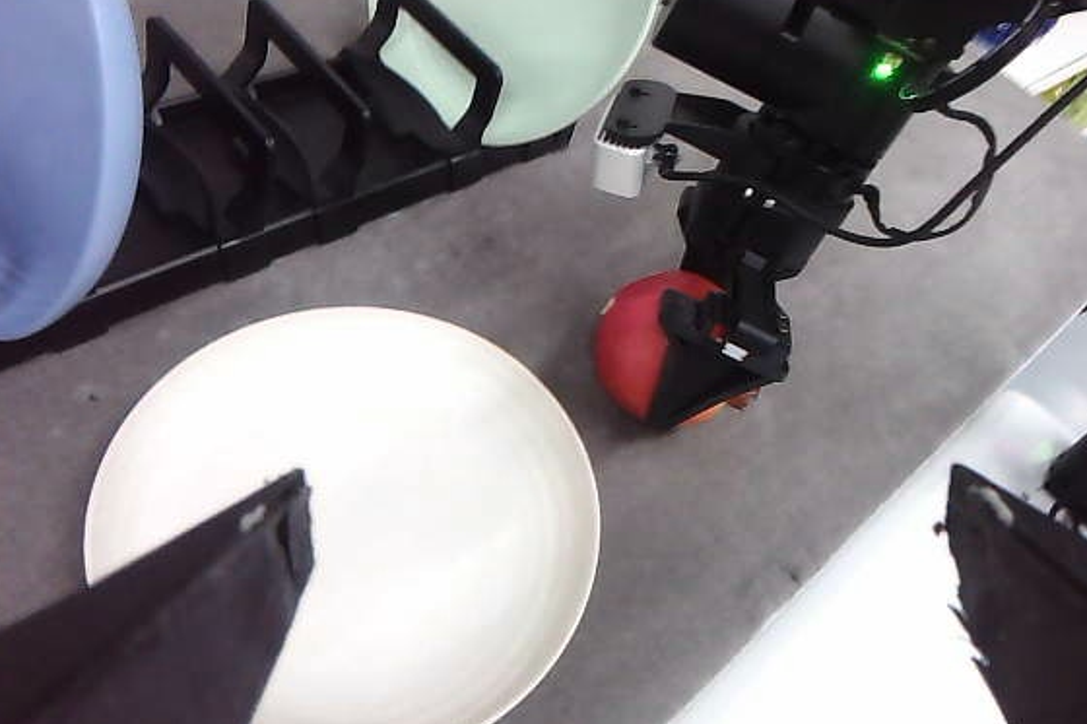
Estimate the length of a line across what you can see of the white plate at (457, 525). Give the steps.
Physical size ~ 20.2 cm
Opposite edges: (196, 356), (519, 699)
Apparent size = sqrt((519 - 196)**2 + (699 - 356)**2) = 471 px
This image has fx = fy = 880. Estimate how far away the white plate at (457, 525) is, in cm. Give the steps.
Distance from the camera = focal length * physical size / apparent size = 880 * 20.2 / 471 = 37.7 cm
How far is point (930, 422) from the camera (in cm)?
55.0
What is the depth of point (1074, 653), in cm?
9.2
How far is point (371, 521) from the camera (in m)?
0.390
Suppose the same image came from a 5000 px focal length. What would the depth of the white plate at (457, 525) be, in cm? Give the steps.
Distance from the camera = focal length * physical size / apparent size = 5000 * 20.2 / 471 = 214.4 cm
